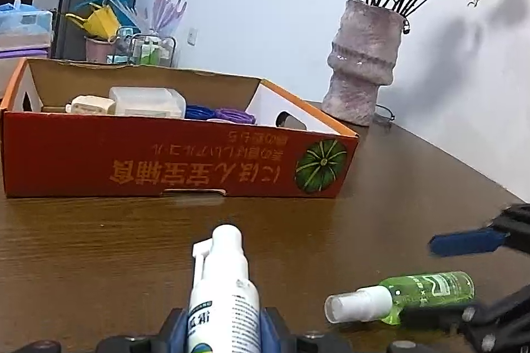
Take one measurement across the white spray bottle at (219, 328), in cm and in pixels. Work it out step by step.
True span ≈ 2.3 cm
Opposite edges: (188, 328), (259, 328)
Span in pixels = 259 − 188 = 71 px
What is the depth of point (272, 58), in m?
1.371
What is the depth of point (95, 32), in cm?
246.8
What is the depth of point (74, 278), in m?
0.238
